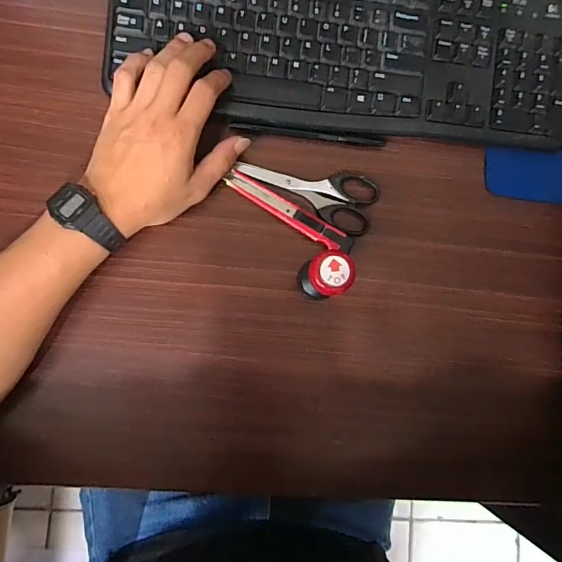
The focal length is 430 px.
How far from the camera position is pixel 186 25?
1.248ft

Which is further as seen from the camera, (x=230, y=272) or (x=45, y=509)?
(x=45, y=509)

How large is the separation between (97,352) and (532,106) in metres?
0.463

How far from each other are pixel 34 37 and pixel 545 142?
0.506m

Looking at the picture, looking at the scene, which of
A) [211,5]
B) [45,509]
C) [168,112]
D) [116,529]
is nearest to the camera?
[168,112]

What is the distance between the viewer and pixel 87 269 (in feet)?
1.150

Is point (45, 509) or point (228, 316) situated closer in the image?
point (228, 316)

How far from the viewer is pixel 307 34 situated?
0.392 m

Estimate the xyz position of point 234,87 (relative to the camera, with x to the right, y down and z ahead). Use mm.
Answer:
(-42, -175, 388)

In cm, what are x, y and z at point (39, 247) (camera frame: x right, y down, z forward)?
(-18.4, -2.5, 32.6)

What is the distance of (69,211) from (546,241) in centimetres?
44.0

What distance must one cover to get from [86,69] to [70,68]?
15 mm

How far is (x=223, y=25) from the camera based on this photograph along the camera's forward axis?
15.16 inches

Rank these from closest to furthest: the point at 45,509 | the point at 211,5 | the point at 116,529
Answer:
1. the point at 211,5
2. the point at 116,529
3. the point at 45,509

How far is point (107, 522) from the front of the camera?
1.667 feet

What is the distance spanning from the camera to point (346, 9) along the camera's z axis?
39.4 cm

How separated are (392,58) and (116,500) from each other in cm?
56.6

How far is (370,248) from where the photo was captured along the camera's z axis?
403 millimetres

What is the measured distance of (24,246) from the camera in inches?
12.90

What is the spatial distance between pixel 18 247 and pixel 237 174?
0.189 meters

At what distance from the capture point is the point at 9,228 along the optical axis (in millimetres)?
383

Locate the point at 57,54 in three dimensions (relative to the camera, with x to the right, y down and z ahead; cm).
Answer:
(-22.0, -22.2, 42.2)

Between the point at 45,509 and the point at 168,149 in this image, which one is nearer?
the point at 168,149
